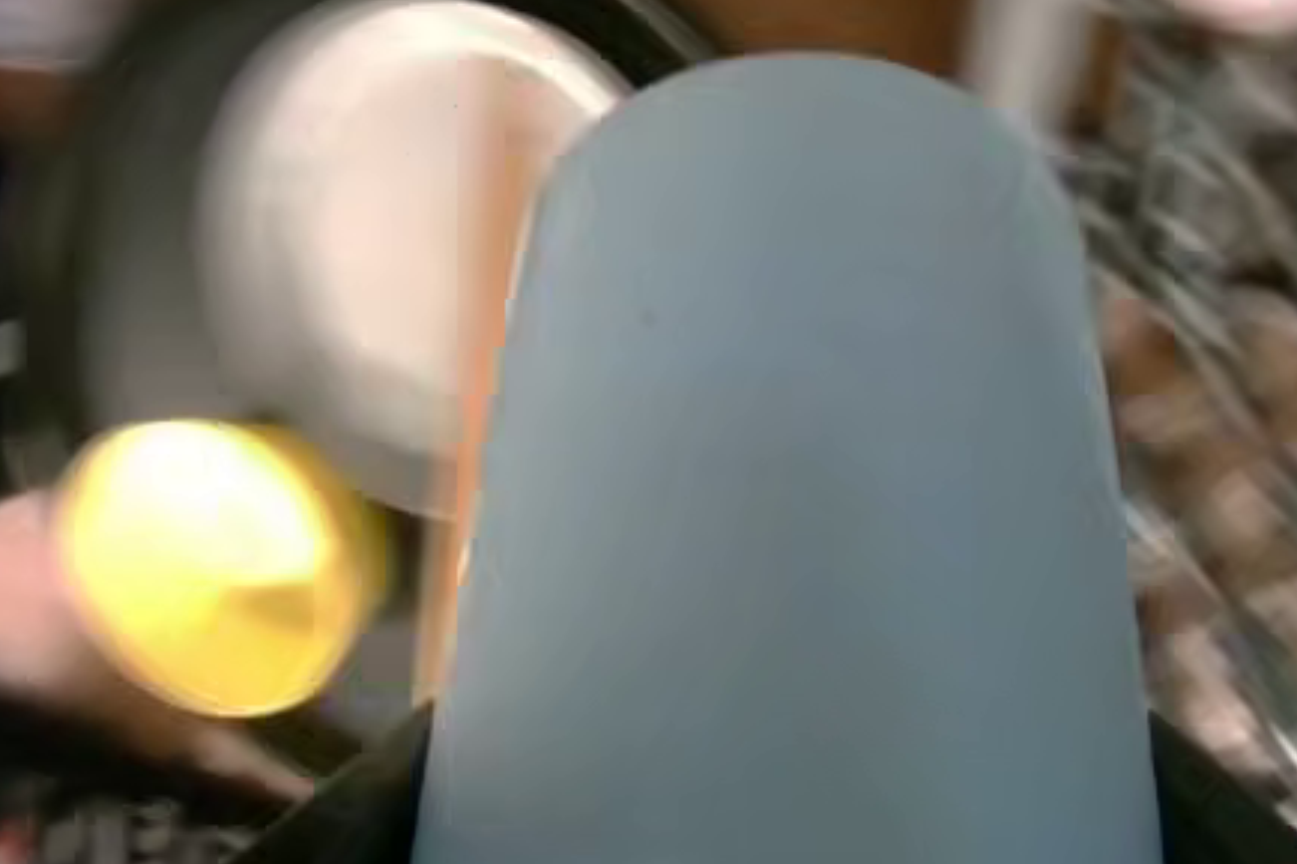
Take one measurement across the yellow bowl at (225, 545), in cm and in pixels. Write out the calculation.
Real size ≈ 12.9 cm
Edges: (74, 463), (345, 648)
Size in the image = √((345 − 74)² + (648 − 463)²) = 328 px
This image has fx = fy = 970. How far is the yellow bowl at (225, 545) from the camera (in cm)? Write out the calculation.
Depth = focal length × real size ÷ size in the image = 970 × 12.9 ÷ 328 = 38.1 cm
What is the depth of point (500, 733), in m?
0.066
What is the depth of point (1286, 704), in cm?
31.9
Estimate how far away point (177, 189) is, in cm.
39.2
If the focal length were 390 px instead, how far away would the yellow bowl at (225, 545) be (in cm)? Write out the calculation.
Depth = focal length × real size ÷ size in the image = 390 × 12.9 ÷ 328 = 15.3 cm
